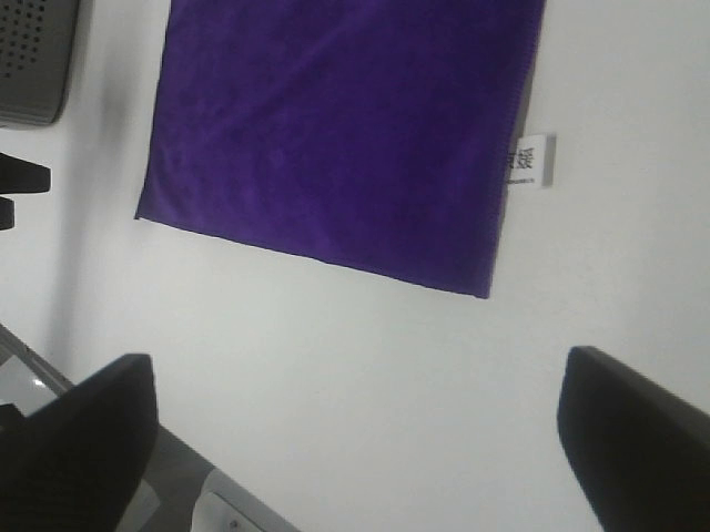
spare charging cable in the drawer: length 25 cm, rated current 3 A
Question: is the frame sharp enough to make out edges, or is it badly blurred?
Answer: Sharp enough, edges are clear

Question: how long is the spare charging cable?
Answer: 25 cm

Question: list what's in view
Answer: purple cloth with white tag, white tabletop, dark gripper fingers, grey perforated object, black object at left edge

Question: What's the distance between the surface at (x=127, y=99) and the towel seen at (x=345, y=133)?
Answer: 26.8 cm

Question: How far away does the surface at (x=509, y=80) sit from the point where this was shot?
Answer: 27.3 cm

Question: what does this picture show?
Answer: A purple cloth with a white tag lies on a white table, seen from above between two dark gripper fingers, with parts of other objects at the left edge.

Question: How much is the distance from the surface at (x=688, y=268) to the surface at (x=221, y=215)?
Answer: 30.0 cm

